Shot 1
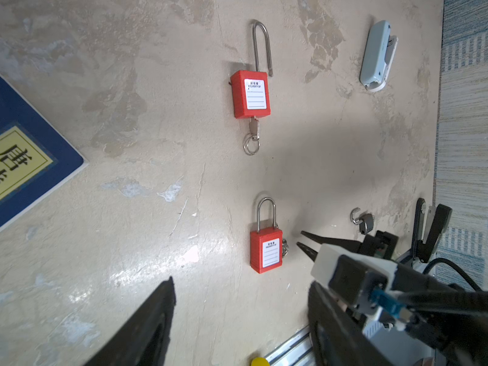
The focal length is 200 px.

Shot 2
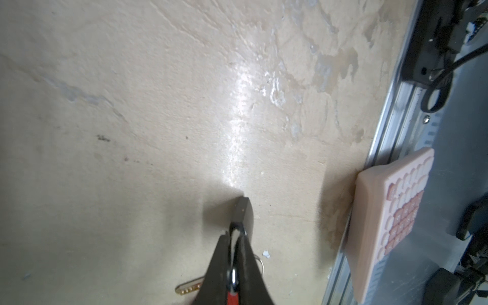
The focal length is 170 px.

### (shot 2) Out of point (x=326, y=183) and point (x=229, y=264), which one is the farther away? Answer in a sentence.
Between point (x=326, y=183) and point (x=229, y=264), the more distant from the lens is point (x=326, y=183).

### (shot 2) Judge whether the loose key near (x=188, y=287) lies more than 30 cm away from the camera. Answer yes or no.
no

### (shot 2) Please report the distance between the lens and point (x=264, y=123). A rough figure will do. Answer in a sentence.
The distance between the camera and point (x=264, y=123) comes out to 12 cm.

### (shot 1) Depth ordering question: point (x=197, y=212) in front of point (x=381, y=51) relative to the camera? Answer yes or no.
yes

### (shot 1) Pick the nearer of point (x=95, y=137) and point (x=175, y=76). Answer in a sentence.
Looking at point (x=95, y=137) and point (x=175, y=76), what sits nearer the lens is point (x=95, y=137).

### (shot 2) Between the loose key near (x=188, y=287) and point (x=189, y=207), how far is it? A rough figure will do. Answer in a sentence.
distance from point (x=189, y=207) to the loose key near (x=188, y=287) is roughly 6 cm

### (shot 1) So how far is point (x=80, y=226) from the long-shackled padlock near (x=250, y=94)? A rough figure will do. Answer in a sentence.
A string stretched from point (x=80, y=226) to the long-shackled padlock near (x=250, y=94) would measure 20 cm.

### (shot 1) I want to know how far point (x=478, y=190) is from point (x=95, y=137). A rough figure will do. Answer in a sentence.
A straight line from point (x=478, y=190) to point (x=95, y=137) would be 88 cm long.

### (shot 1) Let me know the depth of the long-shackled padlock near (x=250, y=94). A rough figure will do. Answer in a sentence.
The long-shackled padlock near (x=250, y=94) lies at roughly 22 cm from the camera.

